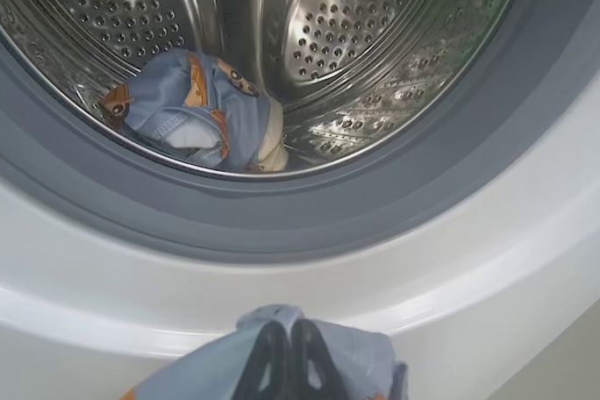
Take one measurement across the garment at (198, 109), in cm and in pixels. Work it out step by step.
Real size: about 13.9 cm
Opposite edges: (134, 77), (286, 153)
Size in the image = sqrt((286 - 134)^2 + (153 - 77)^2) = 170 px
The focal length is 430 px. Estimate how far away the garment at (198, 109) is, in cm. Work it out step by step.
Depth = focal length * real size / size in the image = 430 * 13.9 / 170 = 35.2 cm
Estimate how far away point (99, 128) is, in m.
0.272
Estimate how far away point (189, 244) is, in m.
0.242
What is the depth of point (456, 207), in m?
0.255
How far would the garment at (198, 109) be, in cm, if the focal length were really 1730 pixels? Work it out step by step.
Depth = focal length * real size / size in the image = 1730 * 13.9 / 170 = 141.5 cm
